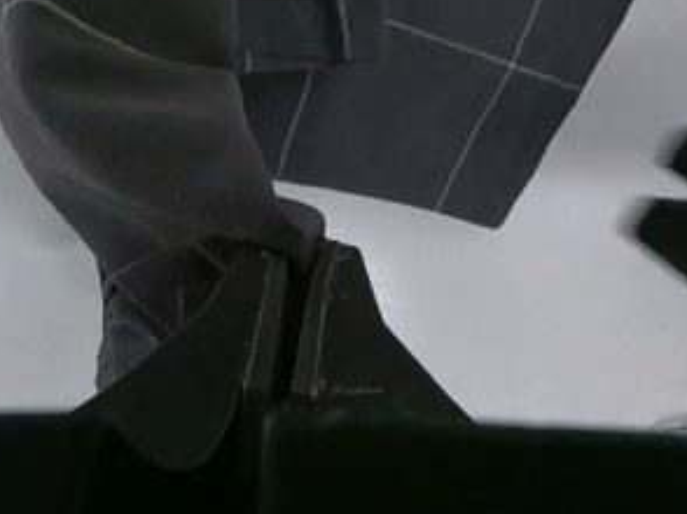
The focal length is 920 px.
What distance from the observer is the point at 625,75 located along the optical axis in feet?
1.37

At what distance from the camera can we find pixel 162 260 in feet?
0.51

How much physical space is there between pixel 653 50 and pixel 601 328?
147 mm

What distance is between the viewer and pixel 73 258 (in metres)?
0.35

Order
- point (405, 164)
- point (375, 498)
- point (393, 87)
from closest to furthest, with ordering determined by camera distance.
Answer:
point (375, 498)
point (393, 87)
point (405, 164)

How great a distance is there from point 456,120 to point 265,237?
24.0 centimetres

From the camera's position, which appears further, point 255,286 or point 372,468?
point 255,286

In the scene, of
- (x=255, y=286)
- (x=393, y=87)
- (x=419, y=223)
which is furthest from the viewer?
(x=419, y=223)

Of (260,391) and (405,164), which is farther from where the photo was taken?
(405,164)

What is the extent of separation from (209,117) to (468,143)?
0.757 ft

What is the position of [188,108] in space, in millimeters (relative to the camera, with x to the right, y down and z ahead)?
(-28, -27, 165)

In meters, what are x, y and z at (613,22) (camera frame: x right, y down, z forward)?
(0.113, -0.099, 0.378)

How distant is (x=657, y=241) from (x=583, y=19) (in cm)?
14.4

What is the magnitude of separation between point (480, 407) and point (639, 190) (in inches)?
5.25

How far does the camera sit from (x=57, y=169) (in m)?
0.17

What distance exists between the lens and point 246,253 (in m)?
0.14

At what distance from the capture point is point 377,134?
355 mm

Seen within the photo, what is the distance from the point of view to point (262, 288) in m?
0.12

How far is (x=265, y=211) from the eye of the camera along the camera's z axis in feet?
0.48

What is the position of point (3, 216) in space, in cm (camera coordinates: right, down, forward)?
(-12.2, -1.5, 32.9)

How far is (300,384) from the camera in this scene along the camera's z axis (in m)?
0.09

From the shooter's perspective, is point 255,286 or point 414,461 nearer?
point 414,461

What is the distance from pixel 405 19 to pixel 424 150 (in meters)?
0.06
